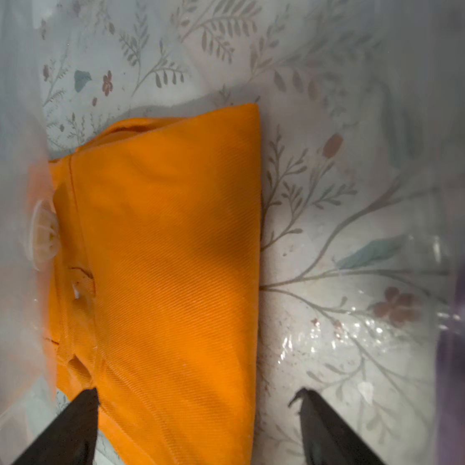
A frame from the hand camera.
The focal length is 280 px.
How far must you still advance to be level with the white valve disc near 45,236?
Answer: About 5.3 in, forward only.
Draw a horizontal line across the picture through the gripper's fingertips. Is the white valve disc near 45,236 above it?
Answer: Yes.
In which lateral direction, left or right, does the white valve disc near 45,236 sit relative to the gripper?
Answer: Should be left.
